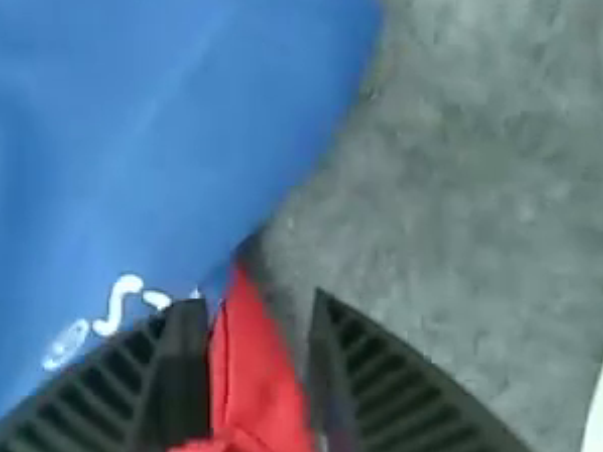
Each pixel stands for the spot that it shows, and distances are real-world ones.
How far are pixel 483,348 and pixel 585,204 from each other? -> About 4.2 cm.
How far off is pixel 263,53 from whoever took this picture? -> About 18.7 cm.
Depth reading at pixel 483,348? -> About 21.9 cm.
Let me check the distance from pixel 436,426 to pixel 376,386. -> About 1.0 cm.
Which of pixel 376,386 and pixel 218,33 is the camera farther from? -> Pixel 218,33.
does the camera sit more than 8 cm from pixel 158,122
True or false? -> True.
